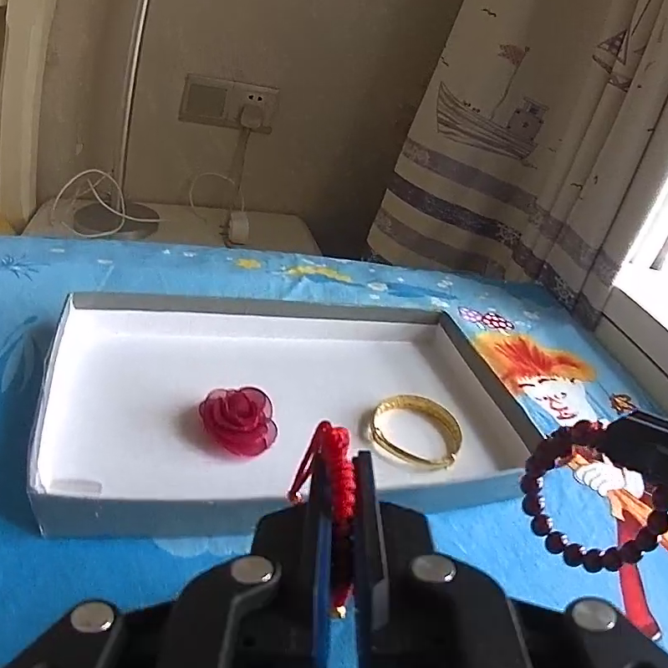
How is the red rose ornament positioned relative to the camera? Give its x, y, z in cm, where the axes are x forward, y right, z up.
27.5, -5.6, -4.2
